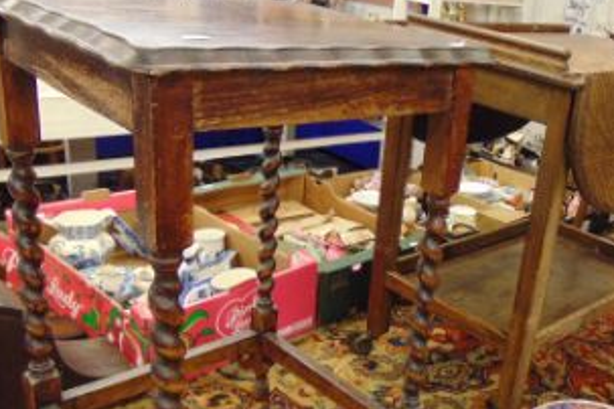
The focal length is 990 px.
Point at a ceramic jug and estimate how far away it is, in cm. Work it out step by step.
Position in the image: (82, 235)
Edges: (49, 239), (110, 235)
Size in the image = √((110 − 49)² + (239 − 235)²) = 61 px
Physical size ≈ 11.2 cm
Depth = focal length × physical size ÷ size in the image = 990 × 11.2 ÷ 61 = 181.8 cm
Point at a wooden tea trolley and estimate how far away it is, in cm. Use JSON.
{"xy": [612, 169], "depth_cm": 157.3}
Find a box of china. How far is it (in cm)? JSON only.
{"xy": [138, 316], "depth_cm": 159.6}
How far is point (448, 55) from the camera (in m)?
1.26
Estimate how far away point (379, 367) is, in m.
1.82
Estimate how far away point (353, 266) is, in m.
1.91
